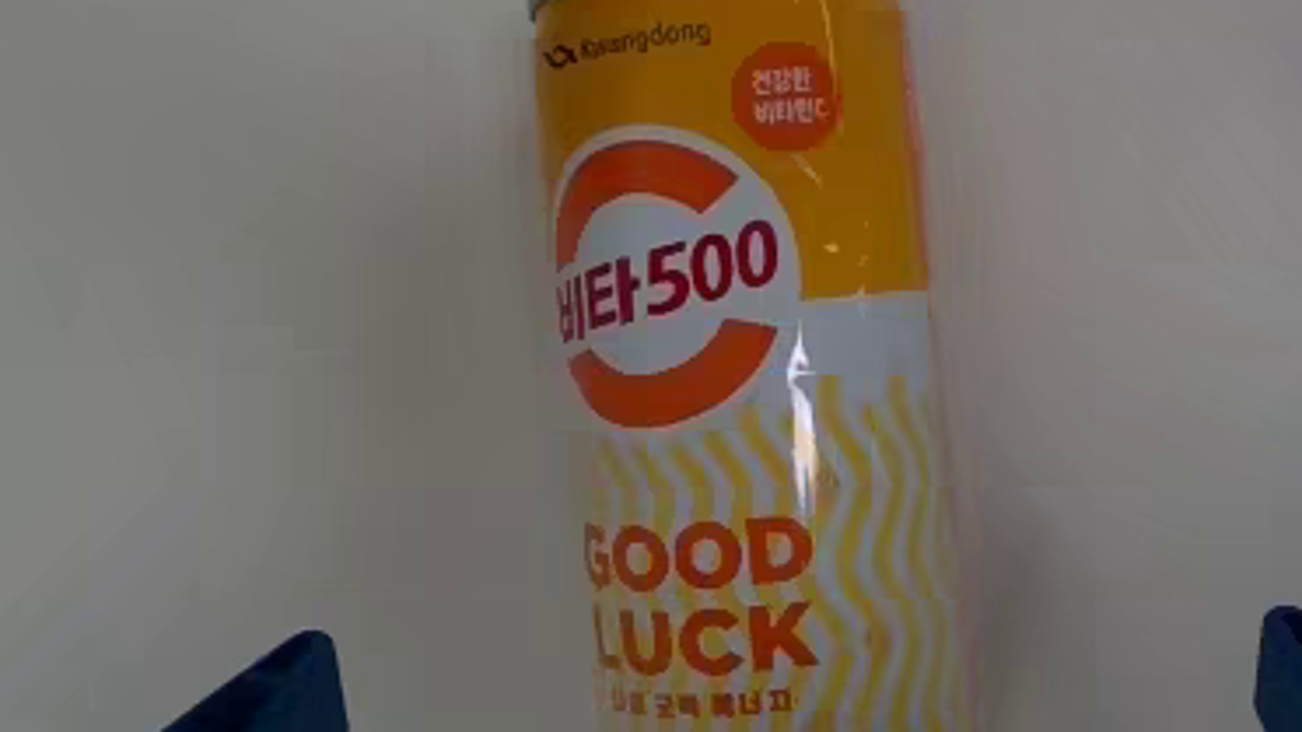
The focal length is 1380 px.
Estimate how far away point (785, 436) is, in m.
0.167
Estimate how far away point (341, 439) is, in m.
0.224
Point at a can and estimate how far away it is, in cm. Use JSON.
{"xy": [757, 474], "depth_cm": 16.6}
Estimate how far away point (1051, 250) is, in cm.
20.9
